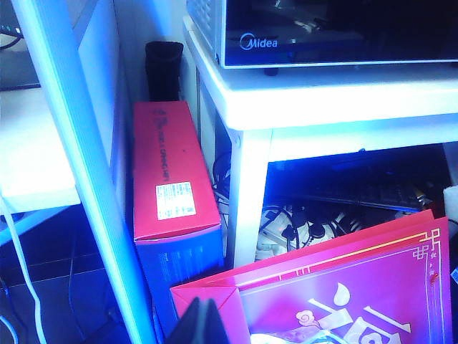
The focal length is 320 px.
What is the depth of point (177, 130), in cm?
58.9
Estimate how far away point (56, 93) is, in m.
0.250
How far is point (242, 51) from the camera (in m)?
0.342
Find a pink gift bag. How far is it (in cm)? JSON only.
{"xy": [344, 286], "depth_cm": 47.4}
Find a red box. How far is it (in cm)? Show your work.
Location: (172, 194)
Edges: (134, 220), (218, 213)
Apparent size = √((218 − 134)² + (220 − 213)²) = 84 px
Real size ≈ 10.9 cm
Distance = focal length × real size / apparent size = 320 × 10.9 / 84 = 41.5 cm
